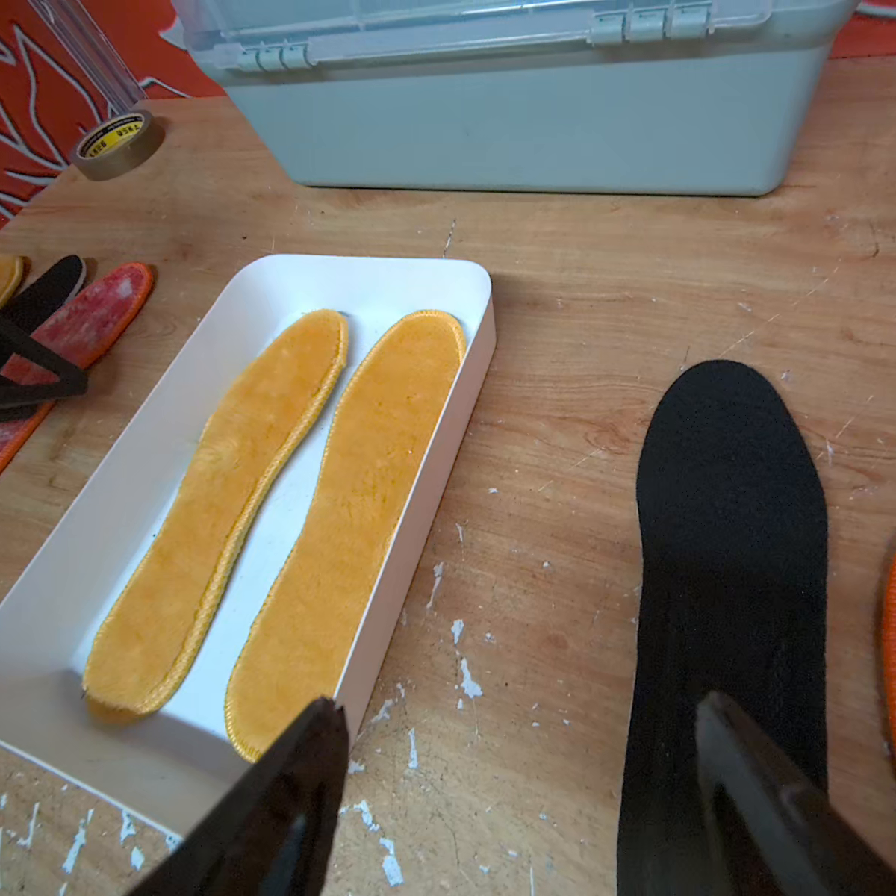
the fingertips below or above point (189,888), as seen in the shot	above
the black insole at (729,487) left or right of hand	right
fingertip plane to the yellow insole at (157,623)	12.0 centimetres
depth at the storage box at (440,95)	32.4 centimetres
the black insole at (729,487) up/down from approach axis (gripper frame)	3.6 centimetres down
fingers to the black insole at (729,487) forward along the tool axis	13.8 centimetres
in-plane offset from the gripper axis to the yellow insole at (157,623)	18.1 centimetres to the left, 10.1 centimetres down
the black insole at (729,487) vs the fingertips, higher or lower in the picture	higher
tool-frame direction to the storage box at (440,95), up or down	up
